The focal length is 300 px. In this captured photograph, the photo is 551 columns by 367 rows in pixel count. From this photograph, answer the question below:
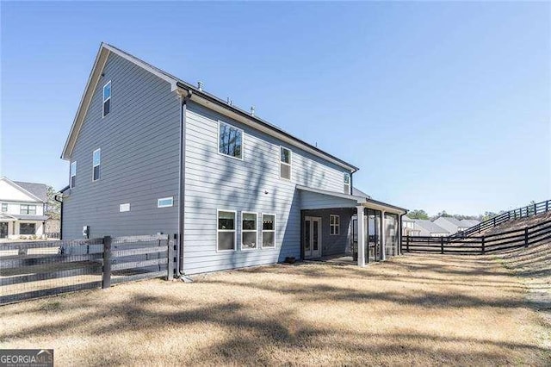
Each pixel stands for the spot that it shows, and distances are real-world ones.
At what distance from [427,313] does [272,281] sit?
4323 mm

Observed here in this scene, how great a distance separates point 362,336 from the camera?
460 centimetres

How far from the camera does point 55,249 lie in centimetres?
1953

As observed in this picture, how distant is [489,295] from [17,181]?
52024 mm

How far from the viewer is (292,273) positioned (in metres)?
10.4

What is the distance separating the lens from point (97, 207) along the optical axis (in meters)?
13.7

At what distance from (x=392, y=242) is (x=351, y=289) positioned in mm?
10298

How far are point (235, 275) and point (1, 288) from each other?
6363 mm

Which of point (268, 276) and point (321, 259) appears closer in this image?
point (268, 276)

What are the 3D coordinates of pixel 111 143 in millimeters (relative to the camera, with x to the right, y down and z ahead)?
(-7149, -1745, 12945)

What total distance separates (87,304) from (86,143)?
1162 cm

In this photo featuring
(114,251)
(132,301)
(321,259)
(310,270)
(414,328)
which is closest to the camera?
(414,328)

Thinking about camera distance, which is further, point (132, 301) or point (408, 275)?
point (408, 275)

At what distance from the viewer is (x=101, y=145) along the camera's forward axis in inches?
541

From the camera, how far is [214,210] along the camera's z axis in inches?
403

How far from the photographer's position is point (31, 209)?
128 feet

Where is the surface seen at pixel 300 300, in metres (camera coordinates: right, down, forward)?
(0.56, 2.66, 6.76)

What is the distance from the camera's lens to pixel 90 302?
20.5 feet

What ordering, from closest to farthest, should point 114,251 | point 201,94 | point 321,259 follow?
1. point 114,251
2. point 201,94
3. point 321,259

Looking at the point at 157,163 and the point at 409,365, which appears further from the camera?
the point at 157,163

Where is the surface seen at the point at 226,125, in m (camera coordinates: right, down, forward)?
(-1.80, -2.16, 11.02)

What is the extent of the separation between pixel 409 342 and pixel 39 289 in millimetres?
7945

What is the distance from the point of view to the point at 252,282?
8.71 m
